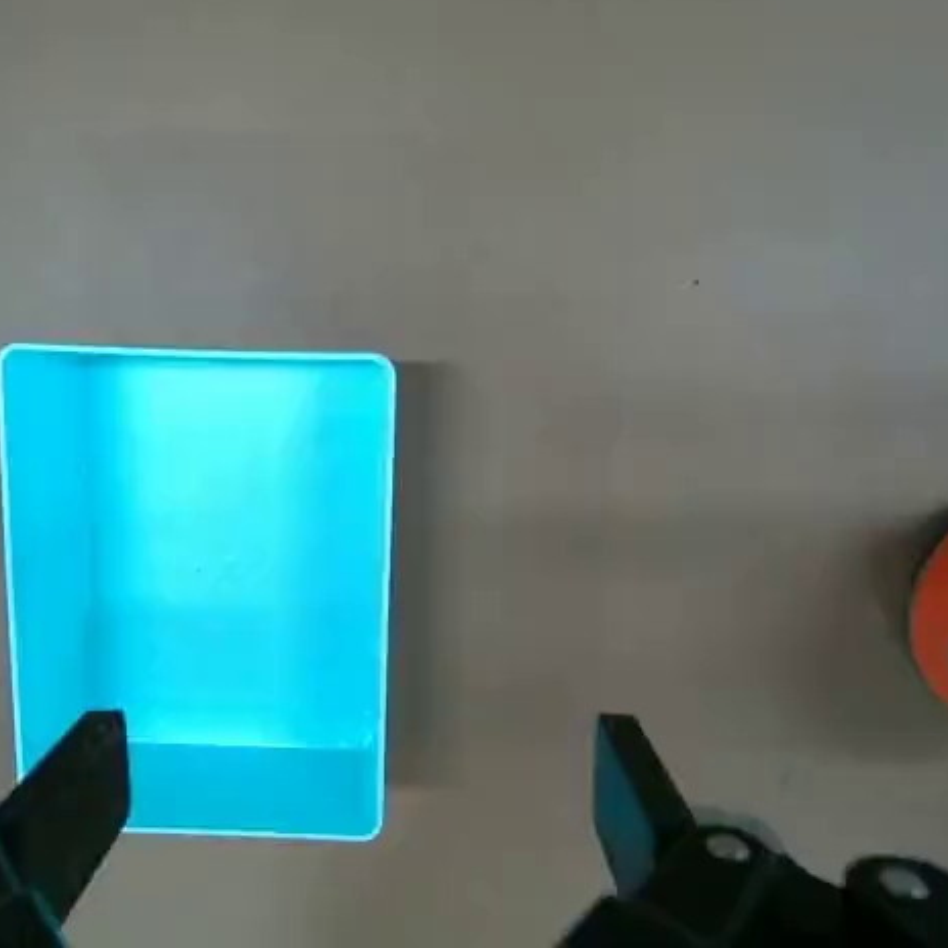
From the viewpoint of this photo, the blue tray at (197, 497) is 586mm away.
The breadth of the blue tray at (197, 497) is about 257mm.
